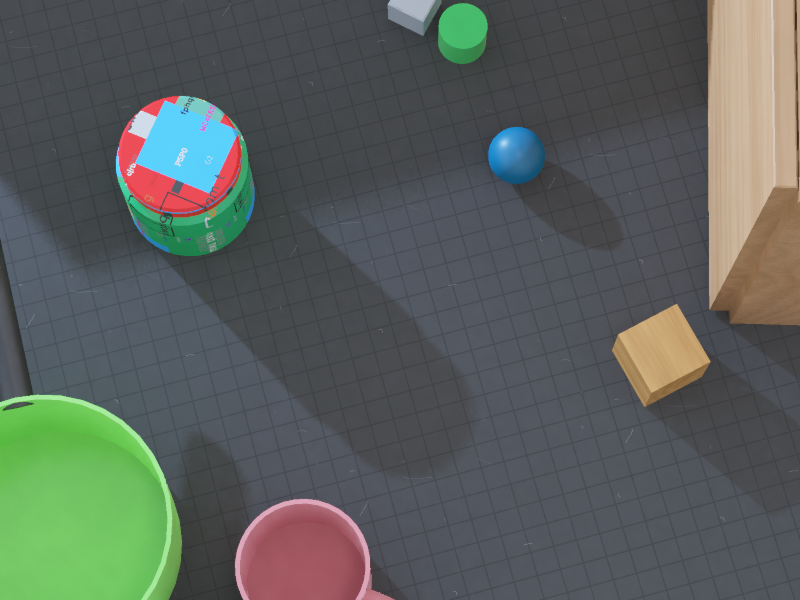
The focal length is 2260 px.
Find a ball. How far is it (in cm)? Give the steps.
Position in the image: (516, 155)
Edge pixels: (488, 155), (544, 155)
Size in pixels = 544 − 488 = 56 px
True size ≈ 3.9 cm
Distance from the camera = focal length × true size / size in pixels = 2260 × 3.9 / 56 = 157.4 cm
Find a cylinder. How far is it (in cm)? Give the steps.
Position in the image: (462, 33)
Edge pixels: (438, 31), (486, 35)
Size in pixels = √((486 − 438)² + (35 − 31)²) = 48 px
True size ≈ 3.4 cm
Distance from the camera = focal length × true size / size in pixels = 2260 × 3.4 / 48 = 160.1 cm
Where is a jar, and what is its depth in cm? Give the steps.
Position in the image: (185, 176)
Edge pixels: (121, 188), (249, 163)
Size in pixels = √((249 − 121)² + (188 − 163)²) = 130 px
True size ≈ 8.7 cm
Distance from the camera = focal length × true size / size in pixels = 2260 × 8.7 / 130 = 151.2 cm
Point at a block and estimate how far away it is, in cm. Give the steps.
Position in the image: (660, 355)
Edge pixels: (625, 373), (695, 336)
Size in pixels = √((695 − 625)² + (373 − 336)²) = 79 px
True size ≈ 5.6 cm
Distance from the camera = focal length × true size / size in pixels = 2260 × 5.6 / 79 = 160.2 cm
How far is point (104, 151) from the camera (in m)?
1.61
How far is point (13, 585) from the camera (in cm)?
152.2
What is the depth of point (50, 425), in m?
1.53
